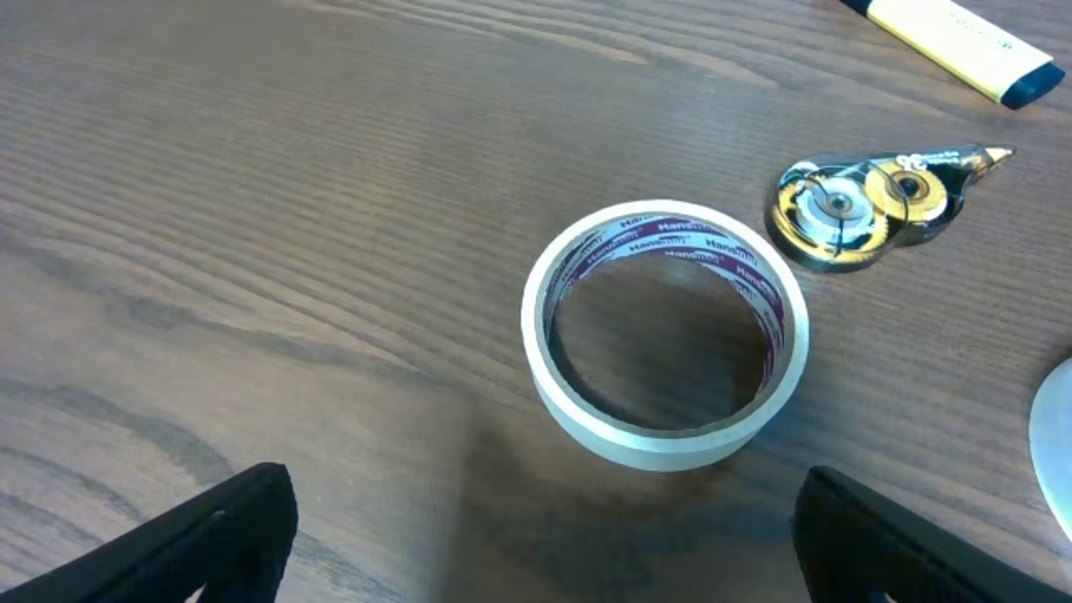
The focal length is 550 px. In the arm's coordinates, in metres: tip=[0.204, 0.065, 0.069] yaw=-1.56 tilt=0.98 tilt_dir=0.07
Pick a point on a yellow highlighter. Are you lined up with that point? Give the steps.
Yellow highlighter: at (992, 59)
Spot straight below the gripper: (558, 544)
Gap right in the image ≈ 0.189 m
Gap up in the image ≈ 0.189 m
Image right, in the arm's axes = (cos(yaw), sin(yaw)) = (cos(-1.56), sin(-1.56)) = (0.011, -1.000)
Image up, in the arm's axes = (-sin(yaw), cos(yaw)) = (1.000, 0.011)
Move = gap right × image right + gap up × image up = 0.189 × (0.011, -1.000) + 0.189 × (1.000, 0.011) = (0.191, -0.187) m
Goal = tip + move = (0.204, 0.065) + (0.191, -0.187) = (0.395, -0.122) m
Length of the move = √(0.191² + (-0.187)²) = 0.267 m
Lined up (within 0.02 m)? 0.267 ≥ 0.02, so no
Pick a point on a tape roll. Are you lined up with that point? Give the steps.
Tape roll: at (675, 228)
Spot straight below the gripper: (558, 544)
Gap right in the image ≈ 0.044 m
Gap up in the image ≈ 0.104 m
Image right, in the arm's axes = (cos(yaw), sin(yaw)) = (cos(-1.56), sin(-1.56)) = (0.011, -1.000)
Image up, in the arm's axes = (-sin(yaw), cos(yaw)) = (1.000, 0.011)
Move = gap right × image right + gap up × image up = 0.044 × (0.011, -1.000) + 0.104 × (1.000, 0.011) = (0.104, -0.043) m
Goal = tip + move = (0.204, 0.065) + (0.104, -0.043) = (0.308, 0.022) m
Length of the move = √(0.104² + (-0.043)²) = 0.113 m
Lined up (within 0.02 m)? 0.113 ≥ 0.02, so no
